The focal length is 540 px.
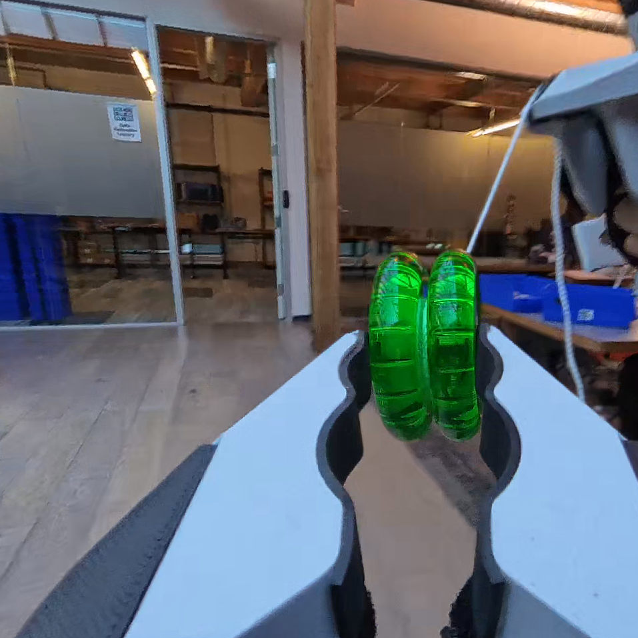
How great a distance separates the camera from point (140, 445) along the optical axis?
7.982ft

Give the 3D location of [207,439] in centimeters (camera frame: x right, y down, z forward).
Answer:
(-46.4, 55.1, 247.6)

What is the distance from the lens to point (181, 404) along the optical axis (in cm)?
295.3

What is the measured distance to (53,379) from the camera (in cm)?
346.8

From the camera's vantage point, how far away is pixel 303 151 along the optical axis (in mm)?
5146

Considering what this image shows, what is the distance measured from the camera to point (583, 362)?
2.408m

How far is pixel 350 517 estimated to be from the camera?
78 mm

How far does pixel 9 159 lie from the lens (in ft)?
15.961

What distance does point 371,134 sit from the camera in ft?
16.994

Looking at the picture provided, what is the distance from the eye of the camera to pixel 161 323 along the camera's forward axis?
523.5cm
